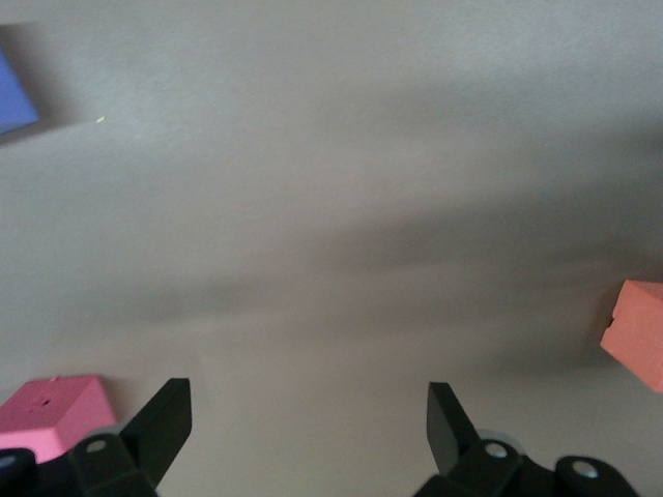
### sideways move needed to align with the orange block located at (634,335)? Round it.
24 cm right.

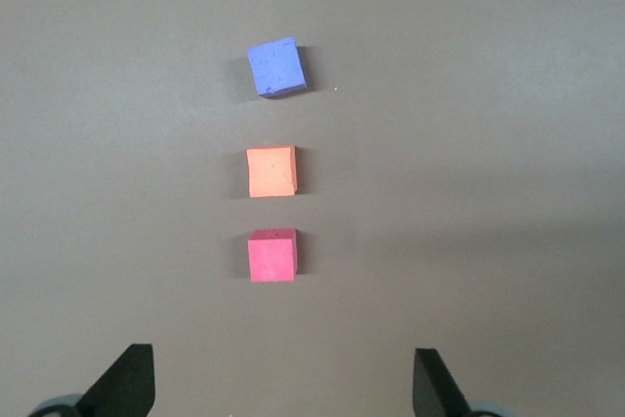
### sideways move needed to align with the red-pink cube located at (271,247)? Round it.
4 cm left.

